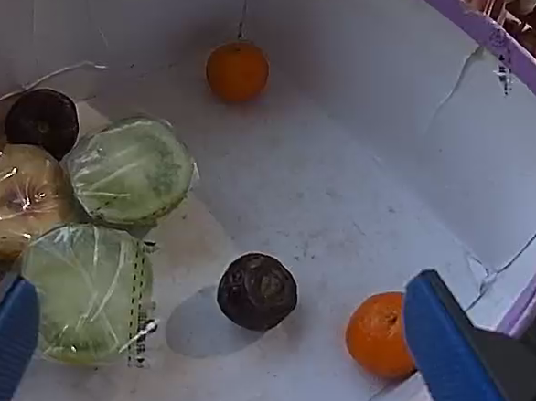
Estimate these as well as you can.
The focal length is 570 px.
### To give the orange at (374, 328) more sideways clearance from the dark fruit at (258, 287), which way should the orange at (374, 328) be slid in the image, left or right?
Right.

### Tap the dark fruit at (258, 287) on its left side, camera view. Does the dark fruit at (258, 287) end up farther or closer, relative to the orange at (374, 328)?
Closer.

